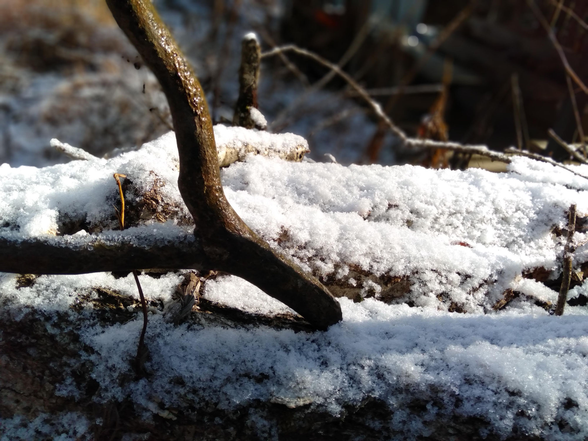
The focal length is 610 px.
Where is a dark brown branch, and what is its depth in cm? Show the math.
Location: (566, 261)
Opposite edges: (559, 314), (574, 204)
Span in pixels = sqrt((574 - 559)**2 + (314 - 204)**2) = 111 px
True span ~ 9.8 cm
Distance = focal length * true span / span in pixels = 610 * 9.8 / 111 = 53.9 cm
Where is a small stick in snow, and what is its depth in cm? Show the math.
Location: (144, 305)
Opposite edges: (119, 173), (144, 374)
Span in pixels = sqrt((144 - 119)**2 + (374 - 173)**2) = 203 px
True span ~ 15.5 cm
Distance = focal length * true span / span in pixels = 610 * 15.5 / 203 = 46.6 cm
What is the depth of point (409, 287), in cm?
54.6
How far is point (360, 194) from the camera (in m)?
0.589
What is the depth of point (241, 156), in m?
0.627
